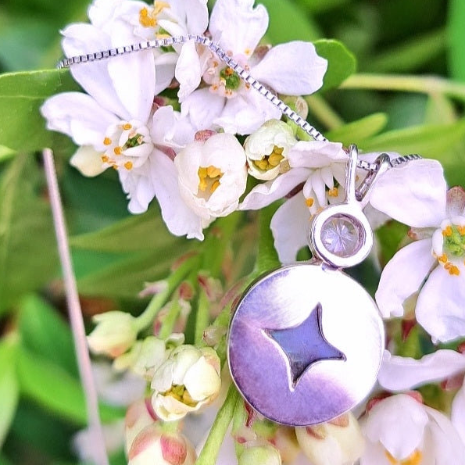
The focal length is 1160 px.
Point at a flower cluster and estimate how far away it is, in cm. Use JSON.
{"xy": [423, 284], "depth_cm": 13.7}
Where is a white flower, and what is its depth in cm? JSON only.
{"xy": [457, 245], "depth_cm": 13.4}
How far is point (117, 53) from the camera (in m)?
0.130
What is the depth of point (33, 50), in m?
0.198
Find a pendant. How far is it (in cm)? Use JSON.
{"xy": [311, 323], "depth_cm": 12.9}
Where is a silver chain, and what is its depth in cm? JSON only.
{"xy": [238, 72], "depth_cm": 13.0}
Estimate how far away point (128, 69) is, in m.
0.130
